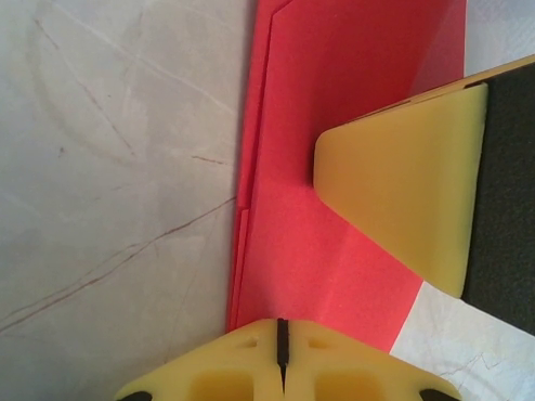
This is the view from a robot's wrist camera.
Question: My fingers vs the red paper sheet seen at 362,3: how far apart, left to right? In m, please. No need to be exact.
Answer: From here, 0.02 m to the right.

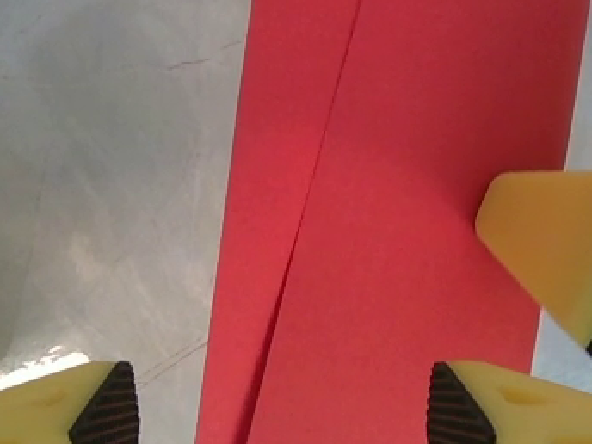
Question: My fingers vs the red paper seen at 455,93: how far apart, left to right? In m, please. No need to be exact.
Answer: From here, 0.04 m to the right.

